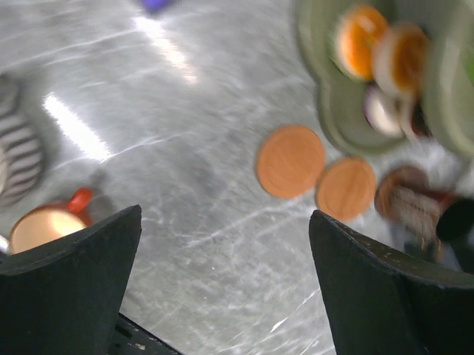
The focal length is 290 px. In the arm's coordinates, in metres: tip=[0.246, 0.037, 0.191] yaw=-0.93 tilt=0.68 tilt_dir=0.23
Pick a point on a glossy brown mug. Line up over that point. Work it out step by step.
Glossy brown mug: pixel (53, 221)
Going straight down, the gripper lands at: (180, 153)
Gap right in the picture ≈ -0.117 m
Gap up in the picture ≈ -0.045 m
Picture right, in the arm's axes = (cos(yaw), sin(yaw)) = (cos(-0.93), sin(-0.93)) = (0.598, -0.802)
Picture up, in the arm's axes = (-sin(yaw), cos(yaw)) = (0.802, 0.598)
Move = gap right × picture right + gap up × picture up = -0.117 × (0.598, -0.802) + (-0.045) × (0.802, 0.598) = (-0.106, 0.067) m
Goal = tip + move = (0.246, 0.037) + (-0.106, 0.067) = (0.140, 0.104) m
Distance to move = √((-0.106)² + 0.067²) = 0.125 m
Lined up to begin with (within 0.02 m)? 0.125 ≥ 0.02, so no
